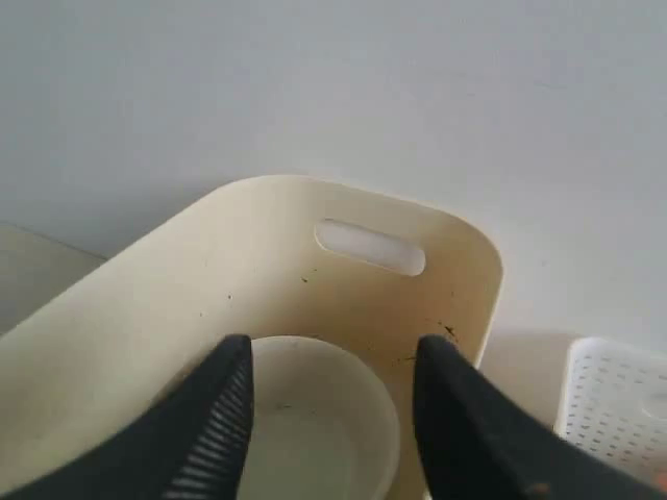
Aligning with the white bowl located at [323, 438]. Lateral correction? Vertical correction?
0.005 meters left / 0.160 meters down
How far does the arm still need to advance before the fingertips are even with the white bowl located at [323, 438]?
0.155 meters
